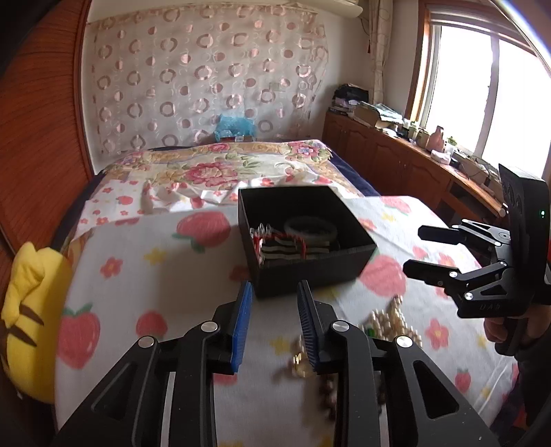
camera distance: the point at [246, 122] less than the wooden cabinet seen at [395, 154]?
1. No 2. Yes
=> 1
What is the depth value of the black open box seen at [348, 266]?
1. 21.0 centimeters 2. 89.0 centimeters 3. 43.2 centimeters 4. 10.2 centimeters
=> 1
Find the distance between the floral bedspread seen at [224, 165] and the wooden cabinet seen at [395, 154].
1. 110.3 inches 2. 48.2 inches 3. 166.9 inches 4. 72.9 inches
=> 2
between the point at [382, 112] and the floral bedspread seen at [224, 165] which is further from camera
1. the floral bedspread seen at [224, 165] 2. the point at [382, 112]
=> 2
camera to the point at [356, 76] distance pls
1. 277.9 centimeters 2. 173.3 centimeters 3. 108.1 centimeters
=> 2
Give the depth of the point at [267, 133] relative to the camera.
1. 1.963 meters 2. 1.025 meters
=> 1
